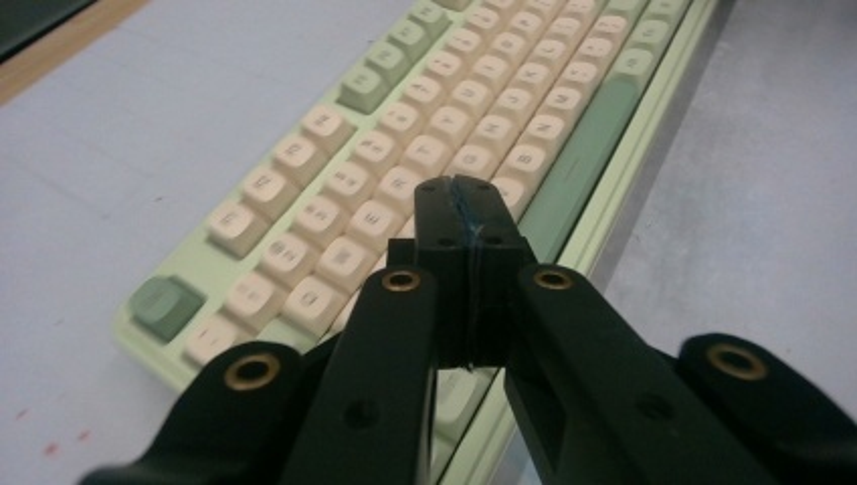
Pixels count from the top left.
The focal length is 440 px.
Q: Hey, how wide's the Ctrl key in millimetres?
A: 19
Q: Quick one: depth of the Ctrl key in millimetres?
A: 150
